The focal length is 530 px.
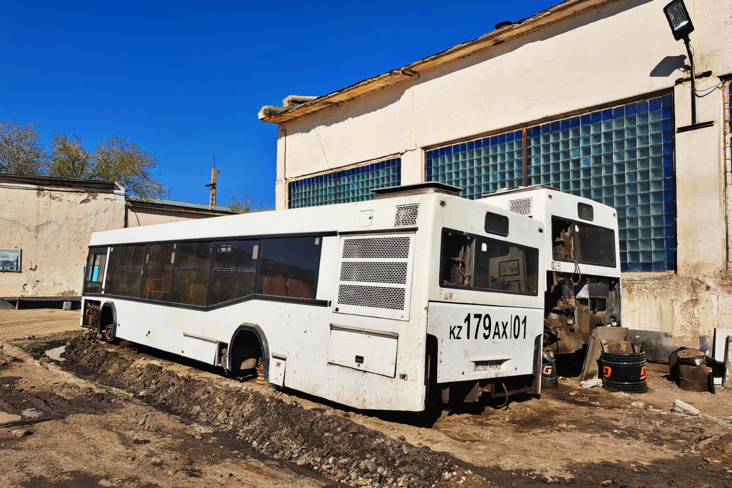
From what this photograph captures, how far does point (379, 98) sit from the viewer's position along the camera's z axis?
1667 cm

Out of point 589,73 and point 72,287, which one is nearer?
point 589,73

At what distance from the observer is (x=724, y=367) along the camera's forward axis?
825 centimetres

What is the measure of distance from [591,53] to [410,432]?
379 inches

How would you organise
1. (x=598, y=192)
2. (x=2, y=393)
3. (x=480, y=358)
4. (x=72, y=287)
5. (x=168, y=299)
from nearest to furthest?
(x=480, y=358) → (x=2, y=393) → (x=168, y=299) → (x=598, y=192) → (x=72, y=287)

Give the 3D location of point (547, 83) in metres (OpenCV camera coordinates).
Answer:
(4.23, -3.74, 12.42)

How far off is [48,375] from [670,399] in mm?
9642

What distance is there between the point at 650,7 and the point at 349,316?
372 inches

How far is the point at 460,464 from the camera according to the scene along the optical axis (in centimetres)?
489

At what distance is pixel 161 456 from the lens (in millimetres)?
4965

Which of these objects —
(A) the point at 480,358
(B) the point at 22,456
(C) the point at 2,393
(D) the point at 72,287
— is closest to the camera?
(B) the point at 22,456

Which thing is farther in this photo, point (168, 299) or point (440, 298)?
point (168, 299)

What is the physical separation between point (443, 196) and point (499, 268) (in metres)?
1.35

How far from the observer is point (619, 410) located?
280 inches

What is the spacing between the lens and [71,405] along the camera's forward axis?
684 cm

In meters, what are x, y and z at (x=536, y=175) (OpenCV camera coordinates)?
(4.06, -1.64, 12.72)

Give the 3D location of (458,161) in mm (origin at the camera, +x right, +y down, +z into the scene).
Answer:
(2500, -2248, 14477)

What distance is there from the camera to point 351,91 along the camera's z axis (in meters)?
17.1

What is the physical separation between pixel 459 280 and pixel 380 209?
3.88 ft

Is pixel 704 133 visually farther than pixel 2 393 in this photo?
Yes

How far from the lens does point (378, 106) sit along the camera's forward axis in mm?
16703

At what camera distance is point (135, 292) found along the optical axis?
33.5 feet

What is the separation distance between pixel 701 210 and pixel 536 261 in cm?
495
